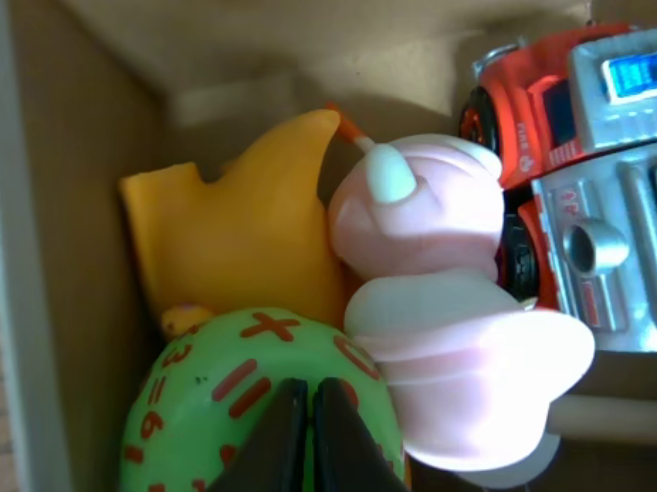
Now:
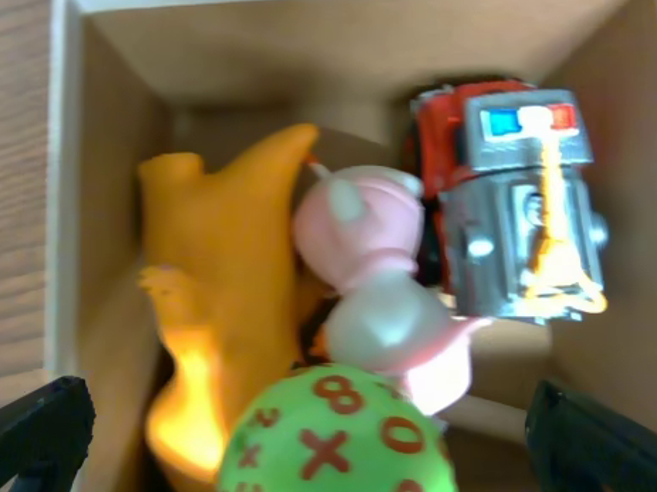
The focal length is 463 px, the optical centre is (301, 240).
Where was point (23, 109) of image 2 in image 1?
out of view
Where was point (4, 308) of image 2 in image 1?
out of view
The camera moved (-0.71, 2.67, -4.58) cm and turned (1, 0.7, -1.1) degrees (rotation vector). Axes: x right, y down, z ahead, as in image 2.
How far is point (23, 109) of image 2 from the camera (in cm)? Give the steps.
Match in image 1: out of view, so can't triangulate
Estimated depth ≈ 24.1 cm
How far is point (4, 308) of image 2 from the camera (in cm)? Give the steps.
Match in image 1: out of view, so can't triangulate
Estimated depth ≈ 23.1 cm
